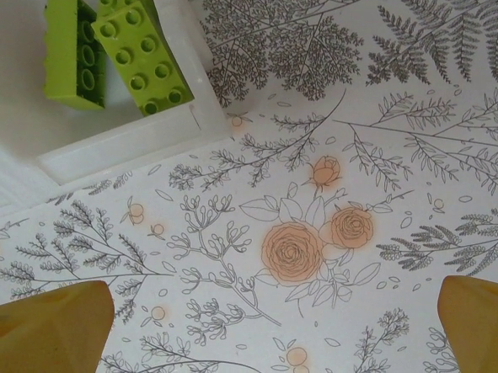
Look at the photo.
Question: Side offset from my fingertips to the lime-green plastic brick at 130,36? Tell me briefly.
Answer: 8.2 centimetres to the left, approximately.

Question: by how far is the lime-green plastic brick at 130,36 above or below the gripper axis in the wrist cam image
Tell me briefly.
Answer: That's 6.2 centimetres up, gripper frame.

Question: i need the depth for the lime-green plastic brick at 130,36
Tell me briefly.
Answer: I'd say 18.8 centimetres.

